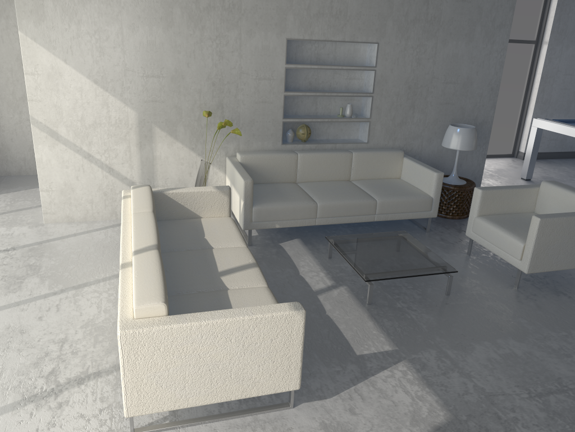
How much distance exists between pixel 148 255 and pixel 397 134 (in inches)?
136

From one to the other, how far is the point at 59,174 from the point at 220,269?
2235mm

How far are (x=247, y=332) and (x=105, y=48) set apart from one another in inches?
120

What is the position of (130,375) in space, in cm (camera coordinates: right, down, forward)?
(-66, 66, 208)

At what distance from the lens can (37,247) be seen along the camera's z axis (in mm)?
4037

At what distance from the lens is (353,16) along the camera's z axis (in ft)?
15.3

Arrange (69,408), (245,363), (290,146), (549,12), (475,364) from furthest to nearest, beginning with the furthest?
(549,12) → (290,146) → (475,364) → (69,408) → (245,363)

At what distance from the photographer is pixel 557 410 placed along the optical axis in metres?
2.55

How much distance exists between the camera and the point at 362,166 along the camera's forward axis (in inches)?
196

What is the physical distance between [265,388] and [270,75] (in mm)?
3133

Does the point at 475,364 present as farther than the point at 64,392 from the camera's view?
Yes

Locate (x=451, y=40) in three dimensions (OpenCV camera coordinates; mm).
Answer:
(1652, -1771, 5025)

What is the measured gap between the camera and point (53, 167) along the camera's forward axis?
437 centimetres

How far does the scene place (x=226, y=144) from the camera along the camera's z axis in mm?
4736

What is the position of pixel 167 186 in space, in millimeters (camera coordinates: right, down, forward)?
(-1135, -279, 4716)

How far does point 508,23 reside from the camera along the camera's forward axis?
16.9ft

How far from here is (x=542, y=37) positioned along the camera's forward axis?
7332mm

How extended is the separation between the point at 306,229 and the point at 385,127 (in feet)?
4.63

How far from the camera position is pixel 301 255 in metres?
4.14

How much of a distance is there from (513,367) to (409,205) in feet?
6.43

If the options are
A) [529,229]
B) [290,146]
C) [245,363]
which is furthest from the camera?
[290,146]

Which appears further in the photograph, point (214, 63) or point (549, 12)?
point (549, 12)

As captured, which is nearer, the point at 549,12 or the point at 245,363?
the point at 245,363
